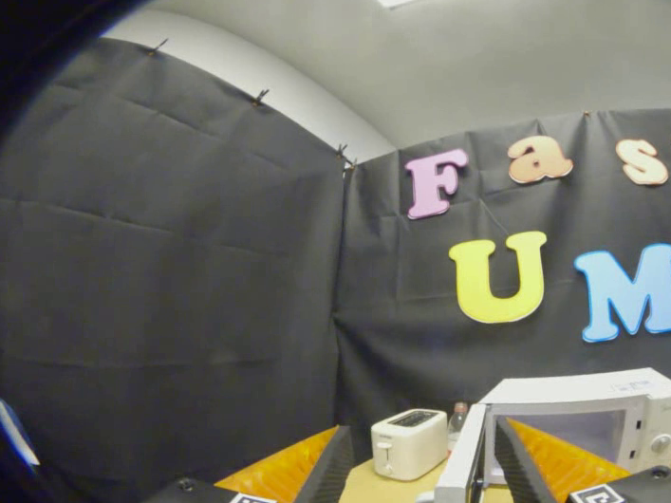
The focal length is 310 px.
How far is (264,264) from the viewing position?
3.591 ft

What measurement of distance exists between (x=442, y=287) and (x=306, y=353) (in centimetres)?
58.8

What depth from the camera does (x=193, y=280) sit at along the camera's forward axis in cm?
87.9

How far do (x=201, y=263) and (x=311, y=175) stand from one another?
2.447 ft

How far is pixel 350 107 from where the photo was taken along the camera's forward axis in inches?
108.38

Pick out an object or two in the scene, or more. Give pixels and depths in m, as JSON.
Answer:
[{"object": "white toaster", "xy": [408, 441], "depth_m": 0.574}, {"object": "small bottle", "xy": [457, 418], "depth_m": 0.616}, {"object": "white microwave oven", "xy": [607, 418], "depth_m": 0.340}]

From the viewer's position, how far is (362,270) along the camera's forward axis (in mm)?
1299

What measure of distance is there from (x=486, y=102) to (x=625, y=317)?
241.5 cm

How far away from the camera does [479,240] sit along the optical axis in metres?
1.015

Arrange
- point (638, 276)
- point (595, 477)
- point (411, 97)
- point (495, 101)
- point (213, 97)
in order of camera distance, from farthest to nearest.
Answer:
point (411, 97), point (495, 101), point (213, 97), point (638, 276), point (595, 477)

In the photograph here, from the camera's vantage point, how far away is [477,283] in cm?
95.2

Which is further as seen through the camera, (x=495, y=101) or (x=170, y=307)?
(x=495, y=101)

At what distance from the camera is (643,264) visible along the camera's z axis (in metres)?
0.584

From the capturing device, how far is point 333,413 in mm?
1063

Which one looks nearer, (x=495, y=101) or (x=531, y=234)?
(x=531, y=234)

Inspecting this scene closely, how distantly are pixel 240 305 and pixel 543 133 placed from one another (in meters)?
1.427

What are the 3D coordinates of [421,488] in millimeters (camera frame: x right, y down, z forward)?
(163, 653, 505)

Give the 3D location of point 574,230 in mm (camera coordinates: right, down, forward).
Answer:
(789, -112, 791)
